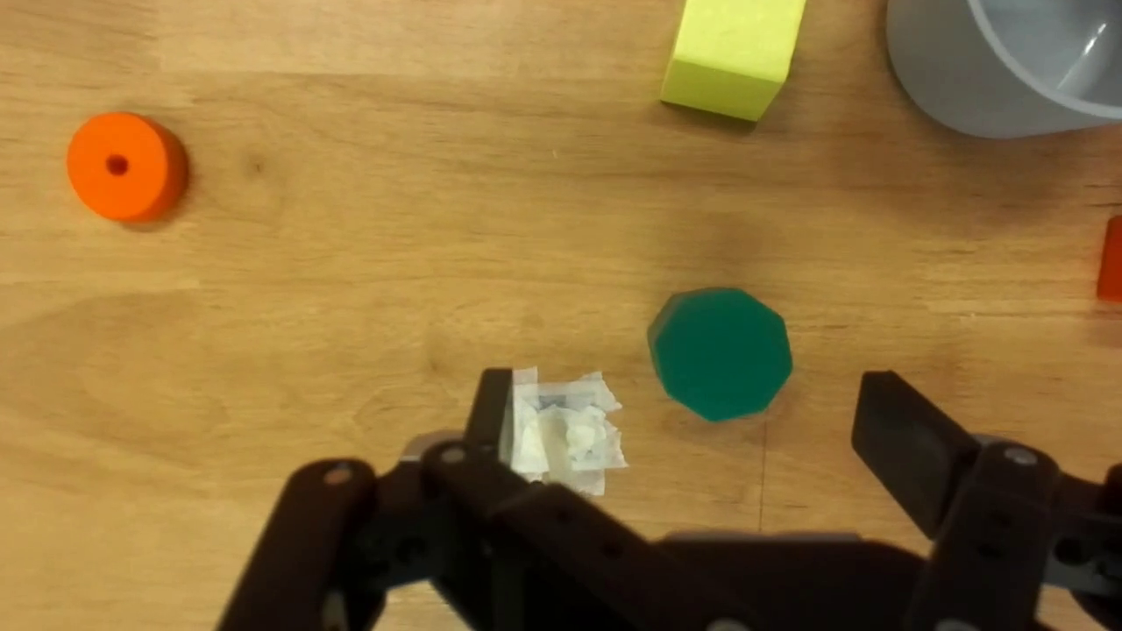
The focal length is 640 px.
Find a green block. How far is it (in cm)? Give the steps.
Pixel: (722, 355)
Edges: (654, 367), (788, 339)
Size in the image = sqrt((788 - 654)^2 + (367 - 339)^2) = 137 px
Actual size ≈ 3.8 cm
Distance from the camera = focal length * actual size / size in the image = 640 * 3.8 / 137 = 17.8 cm
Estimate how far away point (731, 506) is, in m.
0.225
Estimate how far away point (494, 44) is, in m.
0.218
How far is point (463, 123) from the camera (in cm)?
22.0
